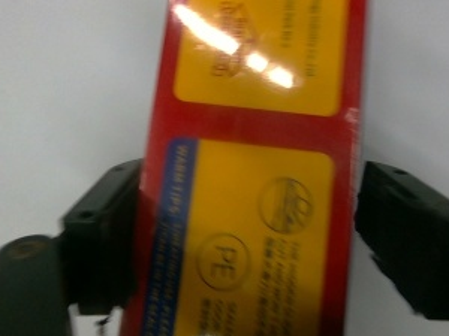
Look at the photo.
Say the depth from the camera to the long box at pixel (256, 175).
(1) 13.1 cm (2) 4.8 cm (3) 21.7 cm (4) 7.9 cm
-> 4
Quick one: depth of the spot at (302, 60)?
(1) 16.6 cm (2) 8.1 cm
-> 2
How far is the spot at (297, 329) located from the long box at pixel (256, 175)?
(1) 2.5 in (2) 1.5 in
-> 2
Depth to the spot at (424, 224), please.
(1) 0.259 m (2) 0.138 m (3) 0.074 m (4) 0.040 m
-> 3
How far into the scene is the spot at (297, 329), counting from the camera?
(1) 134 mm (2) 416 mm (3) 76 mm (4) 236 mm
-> 3
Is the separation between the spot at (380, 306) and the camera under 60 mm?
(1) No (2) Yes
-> 1
